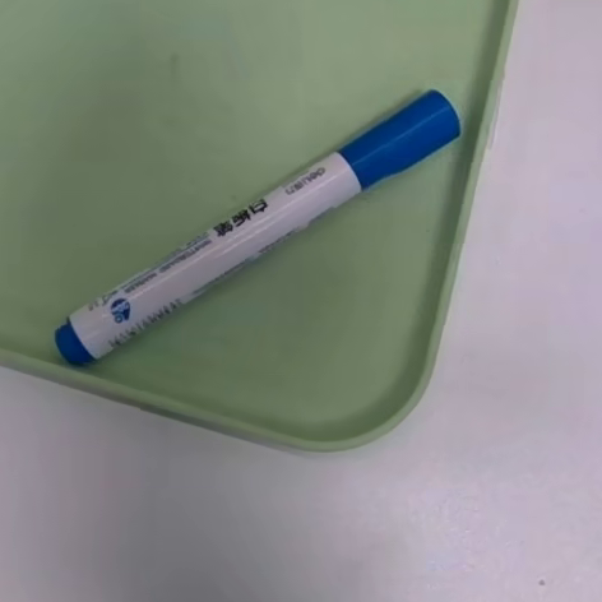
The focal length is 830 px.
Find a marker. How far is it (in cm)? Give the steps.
Position in the image: (256, 227)
Edges: (59, 352), (455, 107)
Span in pixels = √((455 - 59)² + (352 - 107)²) = 466 px
Actual span ≈ 14.5 cm
Distance = focal length × actual span / span in pixels = 830 × 14.5 / 466 = 25.8 cm
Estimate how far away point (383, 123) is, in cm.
26.5
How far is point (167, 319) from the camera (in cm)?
27.0
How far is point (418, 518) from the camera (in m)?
0.250
